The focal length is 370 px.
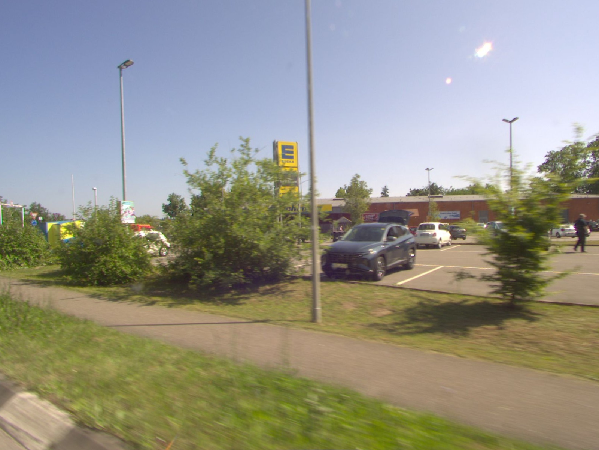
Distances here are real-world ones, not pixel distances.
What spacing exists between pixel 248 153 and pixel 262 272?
3.37 metres

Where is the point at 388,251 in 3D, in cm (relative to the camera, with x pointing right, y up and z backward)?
(274, -78, -1115)

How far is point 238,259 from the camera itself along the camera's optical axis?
424 inches

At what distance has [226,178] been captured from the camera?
10.3m

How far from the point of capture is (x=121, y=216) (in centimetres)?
1384

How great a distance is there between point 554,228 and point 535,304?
169 cm

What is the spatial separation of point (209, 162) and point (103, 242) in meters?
5.64

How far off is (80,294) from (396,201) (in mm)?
57486

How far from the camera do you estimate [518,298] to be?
6.75 meters

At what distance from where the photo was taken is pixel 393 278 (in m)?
11.2

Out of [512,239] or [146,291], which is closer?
[512,239]

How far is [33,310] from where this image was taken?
6.92 meters

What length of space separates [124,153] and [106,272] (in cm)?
499

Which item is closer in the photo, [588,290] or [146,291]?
[588,290]

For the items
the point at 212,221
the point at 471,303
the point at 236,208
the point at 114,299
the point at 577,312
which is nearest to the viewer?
the point at 577,312

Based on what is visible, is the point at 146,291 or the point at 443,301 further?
the point at 146,291

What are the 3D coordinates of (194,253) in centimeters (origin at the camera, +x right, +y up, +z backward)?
(-359, -95, -1295)

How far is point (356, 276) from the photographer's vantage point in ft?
37.0

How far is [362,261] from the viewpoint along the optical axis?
33.8 feet

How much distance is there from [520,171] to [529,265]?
1881mm

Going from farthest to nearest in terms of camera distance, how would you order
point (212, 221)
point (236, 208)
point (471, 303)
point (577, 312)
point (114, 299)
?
point (212, 221)
point (236, 208)
point (114, 299)
point (471, 303)
point (577, 312)

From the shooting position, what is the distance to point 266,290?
1015 cm

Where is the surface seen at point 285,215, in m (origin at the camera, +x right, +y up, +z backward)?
(-0.40, 0.25, -10.84)
